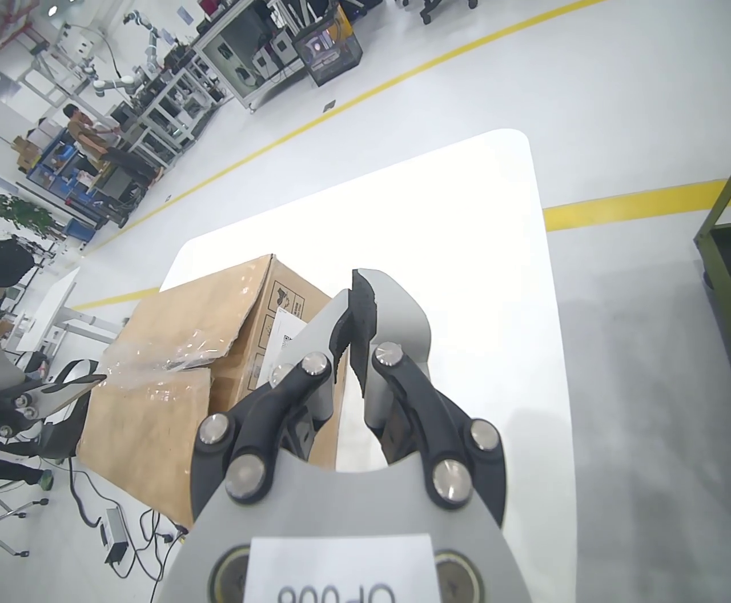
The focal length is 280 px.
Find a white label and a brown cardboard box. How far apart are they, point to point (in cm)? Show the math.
White label: pixel (379, 568), depth: about 4.4 cm
Brown cardboard box: pixel (143, 419), depth: about 27.1 cm
Offset in the image plane: about 23.3 cm
Depth offset = 27.1 - 4.4 = 22.7 cm
Straight-line distance = sqrt(offset in the image plane^2 + depth offset^2) = sqrt(23.3^2 + 22.7^2) = 32.5 cm
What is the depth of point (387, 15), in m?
2.551
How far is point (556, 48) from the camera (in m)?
1.238
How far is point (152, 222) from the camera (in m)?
3.351
